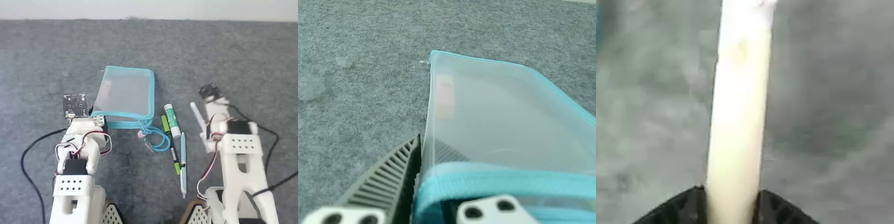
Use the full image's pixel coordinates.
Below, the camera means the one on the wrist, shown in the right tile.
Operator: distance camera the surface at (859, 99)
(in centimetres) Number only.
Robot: 16.3
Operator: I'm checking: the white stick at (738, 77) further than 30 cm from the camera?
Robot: No
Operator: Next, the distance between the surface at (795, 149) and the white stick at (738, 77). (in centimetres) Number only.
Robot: 4.9
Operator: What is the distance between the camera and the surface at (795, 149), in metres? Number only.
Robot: 0.166
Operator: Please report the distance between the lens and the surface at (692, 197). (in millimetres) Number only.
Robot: 127
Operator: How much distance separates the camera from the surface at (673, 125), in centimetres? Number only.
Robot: 16.5
